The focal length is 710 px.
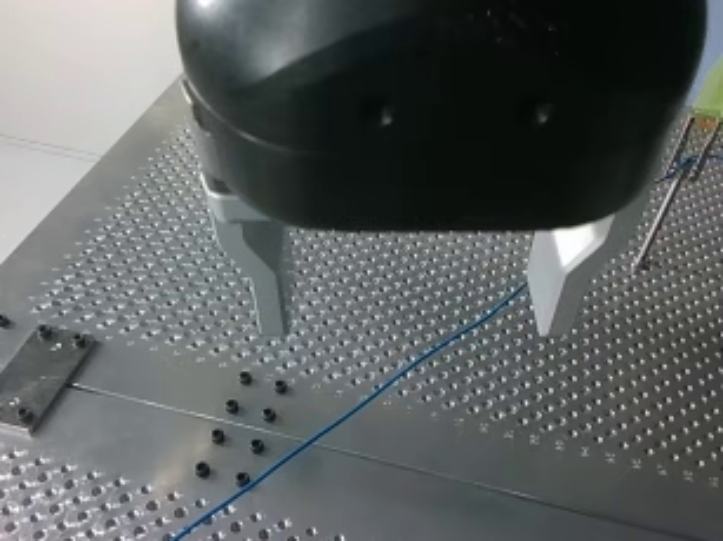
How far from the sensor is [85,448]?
1.712 ft

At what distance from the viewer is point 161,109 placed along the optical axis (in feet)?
2.927

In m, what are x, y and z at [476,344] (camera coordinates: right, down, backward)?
(0.104, 0.067, -0.641)

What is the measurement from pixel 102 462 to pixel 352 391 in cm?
19.8

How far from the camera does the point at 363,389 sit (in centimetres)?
59.0

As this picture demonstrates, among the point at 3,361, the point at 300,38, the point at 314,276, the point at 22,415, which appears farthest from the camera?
the point at 314,276

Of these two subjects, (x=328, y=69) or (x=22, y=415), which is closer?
(x=328, y=69)

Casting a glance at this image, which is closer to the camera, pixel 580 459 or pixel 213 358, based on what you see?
pixel 580 459

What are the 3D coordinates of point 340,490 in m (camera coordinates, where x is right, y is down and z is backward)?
(-0.015, 0.160, -0.514)

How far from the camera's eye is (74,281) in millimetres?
653

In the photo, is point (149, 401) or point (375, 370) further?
point (375, 370)

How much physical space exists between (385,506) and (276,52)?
18.05 inches

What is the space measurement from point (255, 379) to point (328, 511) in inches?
5.25

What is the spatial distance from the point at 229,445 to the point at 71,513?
0.379ft

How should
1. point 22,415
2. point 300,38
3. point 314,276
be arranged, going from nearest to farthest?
point 300,38, point 22,415, point 314,276

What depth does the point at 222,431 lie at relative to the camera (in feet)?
1.779

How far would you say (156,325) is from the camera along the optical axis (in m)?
0.622

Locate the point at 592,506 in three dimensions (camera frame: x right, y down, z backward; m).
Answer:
(0.171, 0.175, -0.525)

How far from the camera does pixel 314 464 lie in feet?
1.739

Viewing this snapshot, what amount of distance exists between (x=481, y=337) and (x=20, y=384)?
0.387m

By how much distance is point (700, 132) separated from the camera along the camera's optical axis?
985 mm

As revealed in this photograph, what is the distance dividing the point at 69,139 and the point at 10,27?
307 mm

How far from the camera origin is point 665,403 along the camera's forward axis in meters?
0.609
